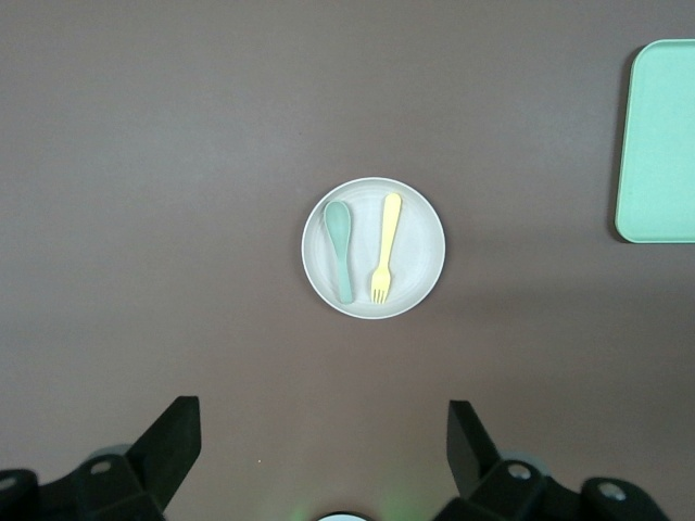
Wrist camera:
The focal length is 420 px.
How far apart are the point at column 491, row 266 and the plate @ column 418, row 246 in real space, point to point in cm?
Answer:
Somewhere around 11.0 cm.
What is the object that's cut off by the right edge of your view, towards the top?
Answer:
A mint green tray
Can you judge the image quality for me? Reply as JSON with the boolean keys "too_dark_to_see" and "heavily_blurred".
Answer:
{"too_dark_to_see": false, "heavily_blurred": false}
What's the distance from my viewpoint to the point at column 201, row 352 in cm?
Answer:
Somewhere near 63.2 cm.
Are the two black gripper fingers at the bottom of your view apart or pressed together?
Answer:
Apart
